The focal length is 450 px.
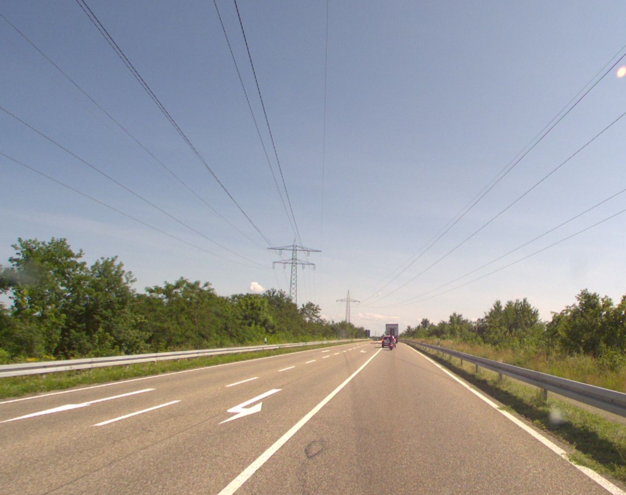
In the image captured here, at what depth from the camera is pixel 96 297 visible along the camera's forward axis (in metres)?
29.9

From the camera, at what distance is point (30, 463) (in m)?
5.72

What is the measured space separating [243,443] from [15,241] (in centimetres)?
2736

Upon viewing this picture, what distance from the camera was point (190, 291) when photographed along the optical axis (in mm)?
39011

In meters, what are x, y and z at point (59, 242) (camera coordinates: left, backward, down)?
(14.61, -30.63, 0.08)

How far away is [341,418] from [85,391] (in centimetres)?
856

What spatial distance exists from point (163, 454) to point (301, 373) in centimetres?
1268

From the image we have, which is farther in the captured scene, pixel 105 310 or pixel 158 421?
pixel 105 310

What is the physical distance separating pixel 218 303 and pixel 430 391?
41.8 meters

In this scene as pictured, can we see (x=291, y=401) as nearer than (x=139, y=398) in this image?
Yes

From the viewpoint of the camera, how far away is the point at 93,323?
30.2 m

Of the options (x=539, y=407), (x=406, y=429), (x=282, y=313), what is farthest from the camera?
(x=282, y=313)

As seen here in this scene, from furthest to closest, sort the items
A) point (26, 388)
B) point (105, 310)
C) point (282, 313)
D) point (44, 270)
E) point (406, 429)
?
point (282, 313), point (105, 310), point (44, 270), point (26, 388), point (406, 429)

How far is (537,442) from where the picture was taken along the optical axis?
5.55 metres

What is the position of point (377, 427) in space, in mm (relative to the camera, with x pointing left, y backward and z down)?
(-1034, -6916, 2852)

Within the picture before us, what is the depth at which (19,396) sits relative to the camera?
12.3m

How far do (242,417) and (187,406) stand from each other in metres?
2.14

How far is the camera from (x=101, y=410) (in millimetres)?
9764

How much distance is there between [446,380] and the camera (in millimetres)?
14131

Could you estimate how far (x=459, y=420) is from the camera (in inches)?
288

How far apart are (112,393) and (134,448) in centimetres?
733

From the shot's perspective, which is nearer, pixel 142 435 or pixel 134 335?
pixel 142 435

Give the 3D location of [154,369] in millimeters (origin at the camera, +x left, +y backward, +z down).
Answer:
(5974, -18333, 4727)
